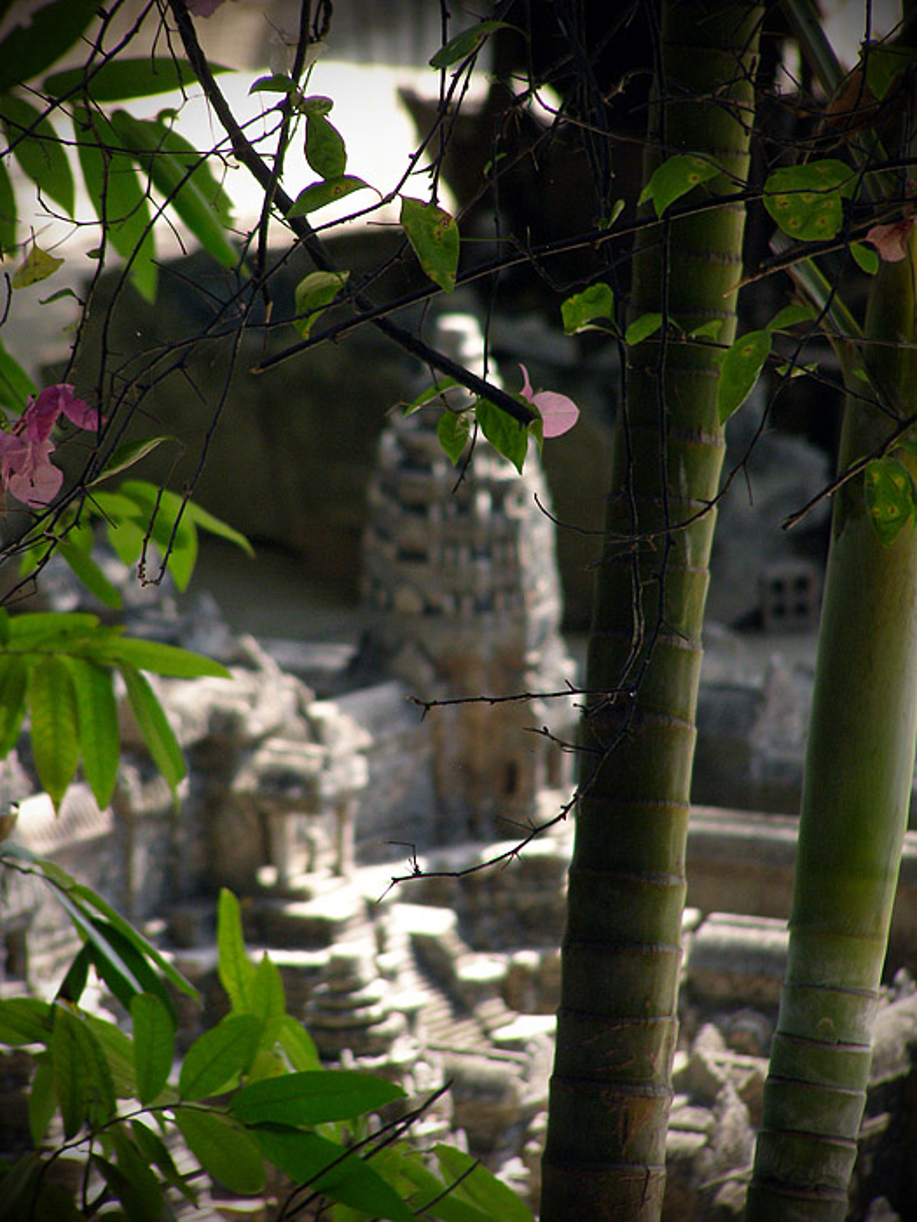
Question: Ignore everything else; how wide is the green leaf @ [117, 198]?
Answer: 28 millimetres or so.

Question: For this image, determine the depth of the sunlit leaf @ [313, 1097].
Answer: Around 894 millimetres.

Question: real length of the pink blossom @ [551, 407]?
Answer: 36 millimetres, roughly.

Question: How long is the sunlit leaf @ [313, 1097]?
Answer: 79 millimetres.

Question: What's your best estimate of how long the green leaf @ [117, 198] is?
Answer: It's about 105 millimetres long.

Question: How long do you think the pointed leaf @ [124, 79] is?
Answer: 94 millimetres end to end.

